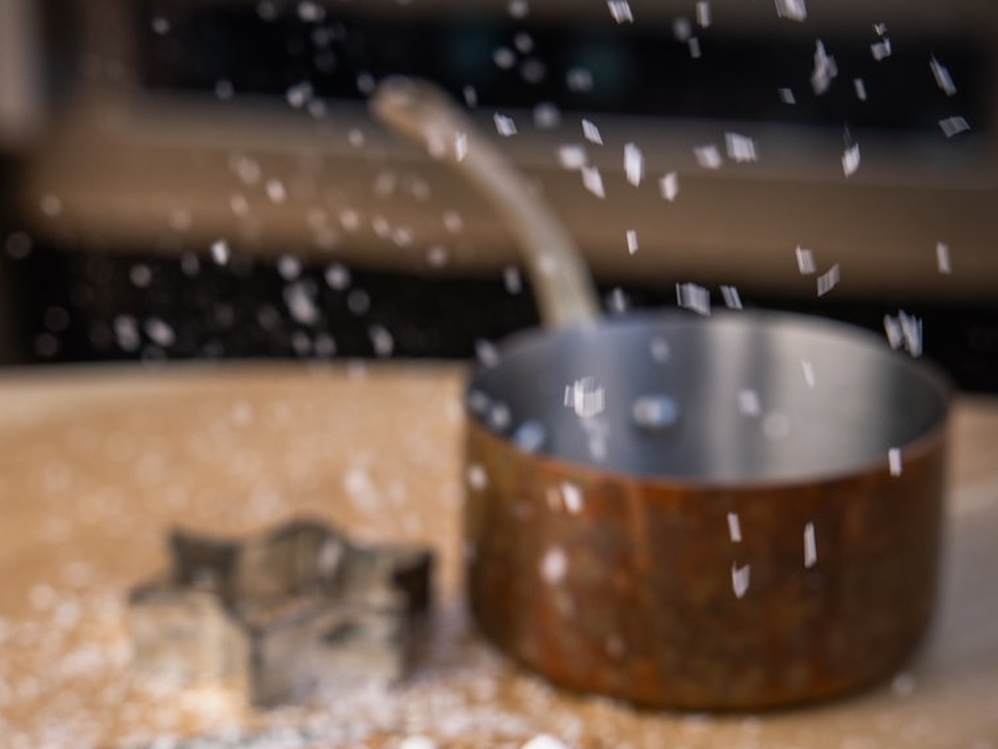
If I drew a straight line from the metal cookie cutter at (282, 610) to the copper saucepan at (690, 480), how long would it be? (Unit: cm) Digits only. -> 9.6
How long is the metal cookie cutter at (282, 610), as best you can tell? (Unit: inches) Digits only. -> 2.7
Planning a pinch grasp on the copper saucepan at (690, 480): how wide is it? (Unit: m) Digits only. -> 0.099
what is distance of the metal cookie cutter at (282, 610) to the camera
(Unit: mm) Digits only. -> 651
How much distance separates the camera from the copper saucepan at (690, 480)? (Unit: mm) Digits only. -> 634
